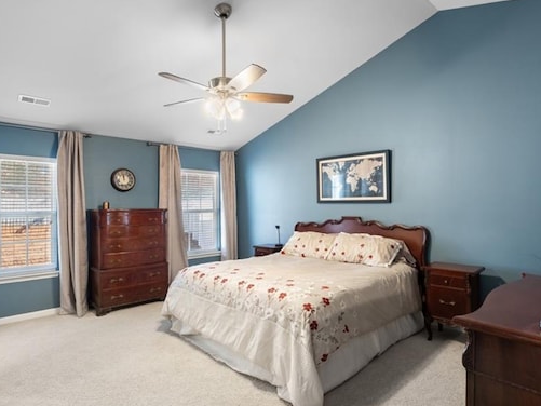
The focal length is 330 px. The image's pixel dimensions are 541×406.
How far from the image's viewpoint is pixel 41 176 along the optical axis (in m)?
4.28

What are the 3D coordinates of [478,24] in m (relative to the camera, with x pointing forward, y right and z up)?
(3.35, 2.09, 1.79)

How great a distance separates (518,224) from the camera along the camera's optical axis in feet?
10.3

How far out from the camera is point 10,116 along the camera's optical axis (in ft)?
12.6

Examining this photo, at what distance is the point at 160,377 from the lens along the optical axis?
260cm

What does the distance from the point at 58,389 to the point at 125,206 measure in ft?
9.57

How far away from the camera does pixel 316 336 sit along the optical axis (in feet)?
7.24

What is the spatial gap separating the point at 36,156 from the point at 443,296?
5048 millimetres

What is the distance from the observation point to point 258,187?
577cm

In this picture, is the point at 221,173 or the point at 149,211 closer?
the point at 149,211

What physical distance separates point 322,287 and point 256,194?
338 cm

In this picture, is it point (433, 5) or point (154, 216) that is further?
point (154, 216)

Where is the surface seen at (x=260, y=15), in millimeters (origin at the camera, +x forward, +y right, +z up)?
(3028, -90, 1704)

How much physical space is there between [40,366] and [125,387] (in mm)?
956

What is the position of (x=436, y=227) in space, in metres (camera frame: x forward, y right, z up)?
(3.68, 1.87, -0.28)

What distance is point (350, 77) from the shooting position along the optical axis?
442cm

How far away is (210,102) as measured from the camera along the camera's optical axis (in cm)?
281

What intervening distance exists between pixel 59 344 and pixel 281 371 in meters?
2.44

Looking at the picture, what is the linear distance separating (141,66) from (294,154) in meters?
2.52

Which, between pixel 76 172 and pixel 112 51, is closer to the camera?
pixel 112 51

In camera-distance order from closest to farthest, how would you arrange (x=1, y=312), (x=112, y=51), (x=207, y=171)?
(x=112, y=51), (x=1, y=312), (x=207, y=171)

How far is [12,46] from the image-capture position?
9.34ft

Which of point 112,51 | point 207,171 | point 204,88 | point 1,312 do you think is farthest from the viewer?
point 207,171
